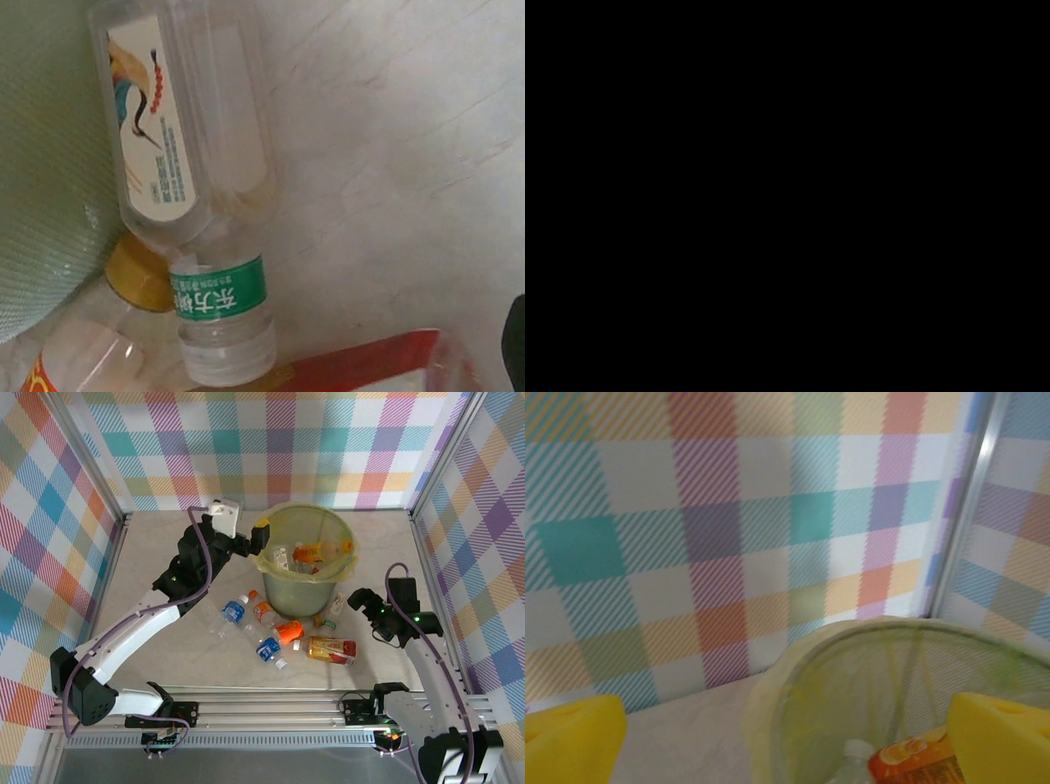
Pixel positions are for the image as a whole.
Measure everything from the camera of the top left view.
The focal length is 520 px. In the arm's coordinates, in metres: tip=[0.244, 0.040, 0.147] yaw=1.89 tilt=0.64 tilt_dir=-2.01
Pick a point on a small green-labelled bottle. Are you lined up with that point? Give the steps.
Small green-labelled bottle: at (216, 307)
Where the gripper would land if lowered straight down: (403, 202)
Gap right in the image: about -0.063 m
Gap up in the image: about -0.039 m
Image right, in the arm's axes = (cos(yaw), sin(yaw)) = (cos(1.89), sin(1.89)) = (-0.314, 0.949)
Image up, in the arm's axes = (-sin(yaw), cos(yaw)) = (-0.949, -0.314)
Move = gap right * image right + gap up * image up = -0.063 * (-0.314, 0.949) + (-0.039) * (-0.949, -0.314) = (0.057, -0.048) m
Target = tip + move = (0.244, 0.040) + (0.057, -0.048) = (0.301, -0.008) m
Distance to move = sqrt(0.057^2 + (-0.048)^2) = 0.075 m
Lined up (within 0.02 m)? 0.075 >= 0.02, so no
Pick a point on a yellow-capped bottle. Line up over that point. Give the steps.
Yellow-capped bottle: at (86, 366)
Where the gripper would land if lowered straight down: (403, 202)
Gap right in the image: about -0.136 m
Gap up in the image: about -0.081 m
Image right, in the arm's axes = (cos(yaw), sin(yaw)) = (cos(1.89), sin(1.89)) = (-0.314, 0.949)
Image up, in the arm's axes = (-sin(yaw), cos(yaw)) = (-0.949, -0.314)
Move = gap right * image right + gap up * image up = -0.136 * (-0.314, 0.949) + (-0.081) * (-0.949, -0.314) = (0.120, -0.104) m
Target = tip + move = (0.244, 0.040) + (0.120, -0.104) = (0.364, -0.064) m
Distance to move = sqrt(0.120^2 + (-0.104)^2) = 0.159 m
Lined up before moving (within 0.02 m)? 0.159 >= 0.02, so no
